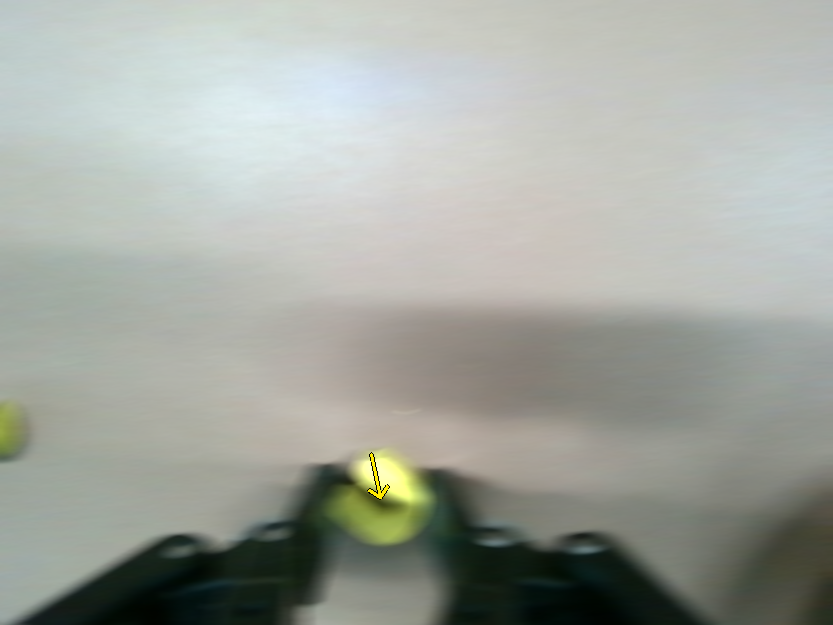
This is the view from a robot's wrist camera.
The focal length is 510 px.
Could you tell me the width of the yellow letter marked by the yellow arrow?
2.3 cm
